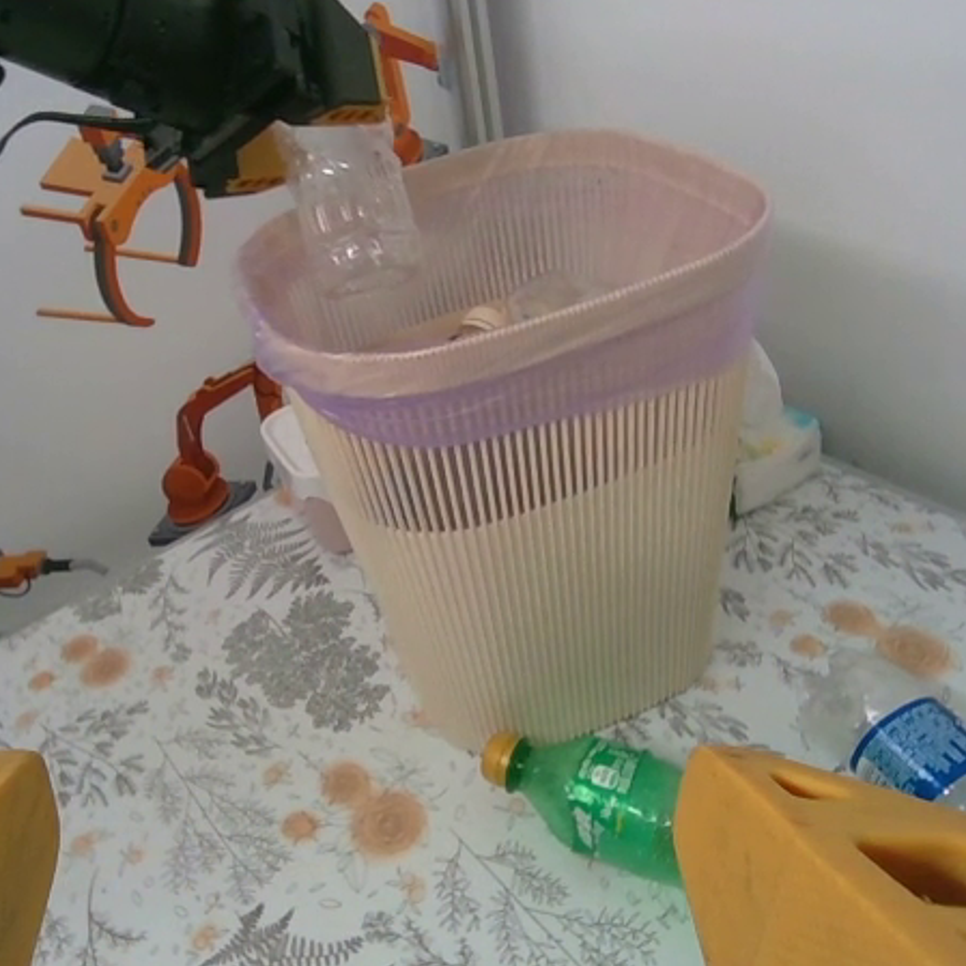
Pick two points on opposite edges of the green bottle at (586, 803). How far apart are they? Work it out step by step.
Actual size ≈ 6.0 cm
Edge pixels: (570, 848), (610, 741)
Size in the image = √((610 − 570)² + (848 − 741)²) = 114 px
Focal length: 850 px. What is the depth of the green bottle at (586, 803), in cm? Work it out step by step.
Distance from the camera = focal length × actual size / size in the image = 850 × 6.0 / 114 = 44.7 cm
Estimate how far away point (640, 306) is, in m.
0.34
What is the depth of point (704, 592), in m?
0.49
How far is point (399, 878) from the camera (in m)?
0.48
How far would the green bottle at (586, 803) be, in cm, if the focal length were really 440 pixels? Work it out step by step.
Distance from the camera = focal length × actual size / size in the image = 440 × 6.0 / 114 = 23.2 cm
